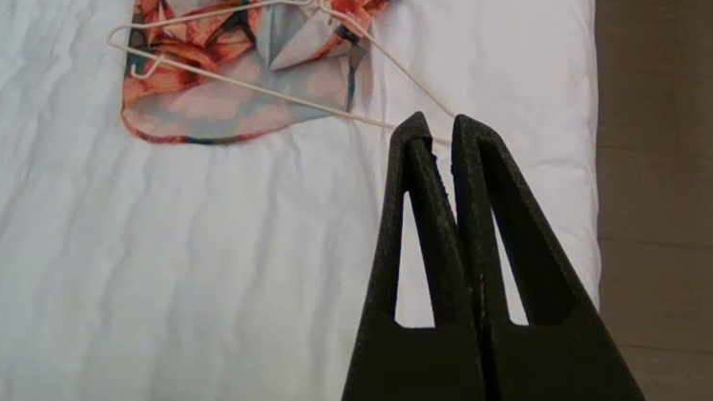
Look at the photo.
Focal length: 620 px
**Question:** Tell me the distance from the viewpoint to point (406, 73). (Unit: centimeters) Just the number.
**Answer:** 64

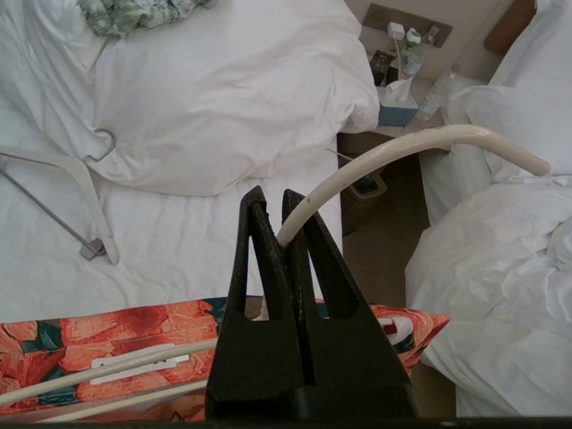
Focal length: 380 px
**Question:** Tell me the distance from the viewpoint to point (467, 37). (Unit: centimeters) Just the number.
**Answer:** 149

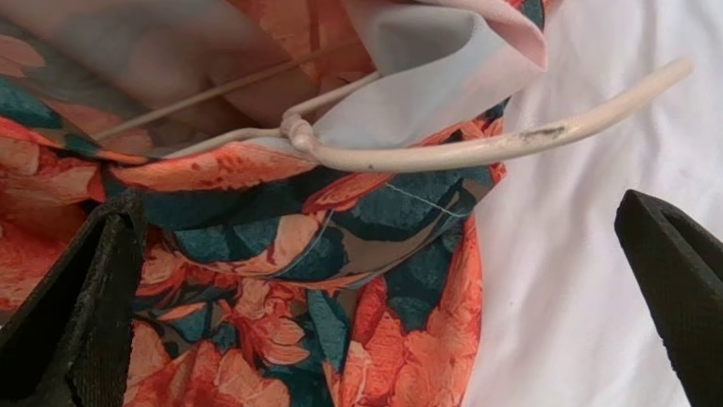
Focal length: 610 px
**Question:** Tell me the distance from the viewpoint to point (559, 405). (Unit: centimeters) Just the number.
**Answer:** 31

